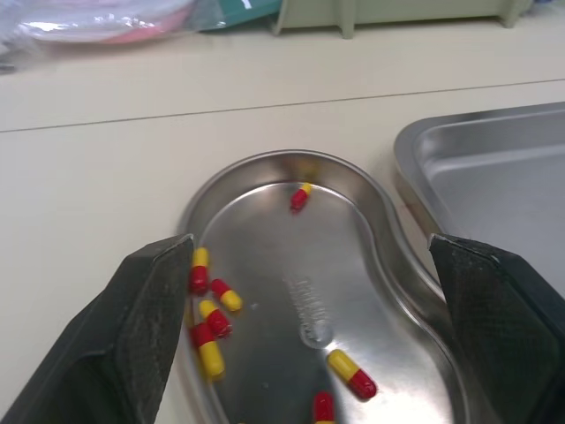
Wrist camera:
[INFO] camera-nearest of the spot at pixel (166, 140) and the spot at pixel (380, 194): the spot at pixel (380, 194)
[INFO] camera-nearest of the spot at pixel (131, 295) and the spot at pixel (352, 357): the spot at pixel (131, 295)
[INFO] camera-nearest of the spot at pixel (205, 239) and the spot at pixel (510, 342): the spot at pixel (510, 342)
